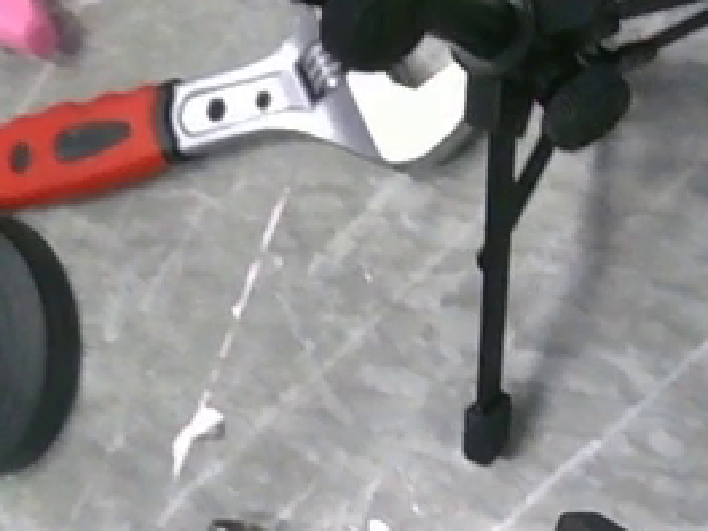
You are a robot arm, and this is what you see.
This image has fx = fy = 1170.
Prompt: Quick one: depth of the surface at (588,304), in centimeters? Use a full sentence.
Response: The surface at (588,304) is at a depth of 34.2 centimeters.

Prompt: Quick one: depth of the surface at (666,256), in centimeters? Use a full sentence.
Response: The surface at (666,256) is at a depth of 33.0 centimeters.

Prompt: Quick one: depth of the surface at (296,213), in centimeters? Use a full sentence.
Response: The surface at (296,213) is at a depth of 40.1 centimeters.

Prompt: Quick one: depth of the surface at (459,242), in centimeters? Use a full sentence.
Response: The surface at (459,242) is at a depth of 36.6 centimeters.

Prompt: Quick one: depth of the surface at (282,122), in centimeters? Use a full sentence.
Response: The surface at (282,122) is at a depth of 39.2 centimeters.

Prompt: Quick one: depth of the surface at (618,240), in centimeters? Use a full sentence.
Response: The surface at (618,240) is at a depth of 33.9 centimeters.

